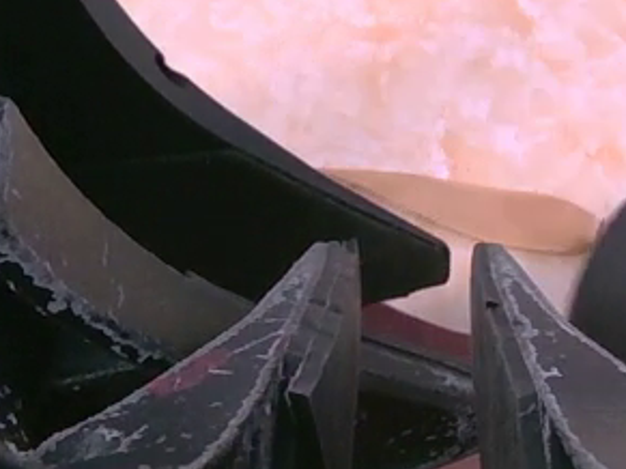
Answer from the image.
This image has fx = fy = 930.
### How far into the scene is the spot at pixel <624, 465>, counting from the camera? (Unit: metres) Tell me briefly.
Close to 0.068 metres.

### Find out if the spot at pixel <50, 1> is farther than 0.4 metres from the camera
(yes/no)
No.

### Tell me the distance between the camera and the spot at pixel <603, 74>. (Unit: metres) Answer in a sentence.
Its depth is about 0.380 metres.

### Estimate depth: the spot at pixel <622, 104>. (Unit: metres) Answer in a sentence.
Its depth is about 0.370 metres.

